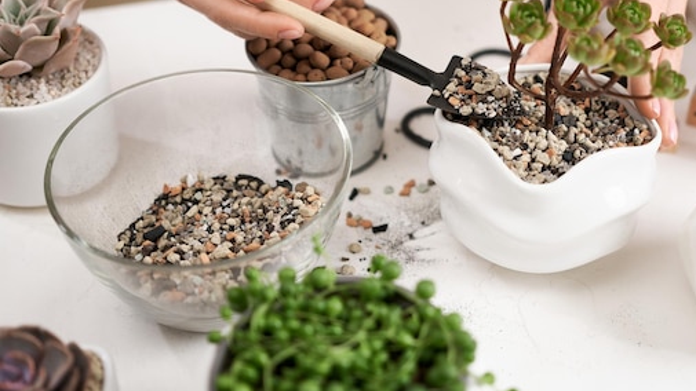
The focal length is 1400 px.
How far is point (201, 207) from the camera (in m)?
0.804
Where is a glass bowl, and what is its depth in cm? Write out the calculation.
Location: (197, 187)
Endpoints: (57, 223), (349, 146)
Span in pixels = sqrt((349 - 57)^2 + (223 - 146)^2) = 302 px
Physical span ≈ 17.5 cm
Depth = focal length * physical span / span in pixels = 1400 * 17.5 / 302 = 81.1 cm
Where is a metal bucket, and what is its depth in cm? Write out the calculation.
Location: (349, 106)
Endpoints: (281, 114), (386, 103)
Span in pixels = sqrt((386 - 281)^2 + (114 - 103)^2) = 106 px
Physical span ≈ 6.3 cm
Depth = focal length * physical span / span in pixels = 1400 * 6.3 / 106 = 83.2 cm
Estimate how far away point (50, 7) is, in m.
0.819
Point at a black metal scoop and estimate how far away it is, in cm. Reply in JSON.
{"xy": [349, 39], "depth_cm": 81.0}
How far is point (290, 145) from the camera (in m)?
0.836
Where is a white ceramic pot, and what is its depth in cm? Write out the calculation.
Location: (539, 209)
Endpoints: (440, 190), (644, 204)
Span in pixels = sqrt((644 - 440)^2 + (204 - 190)^2) = 204 px
Physical span ≈ 11.0 cm
Depth = focal length * physical span / span in pixels = 1400 * 11.0 / 204 = 75.5 cm
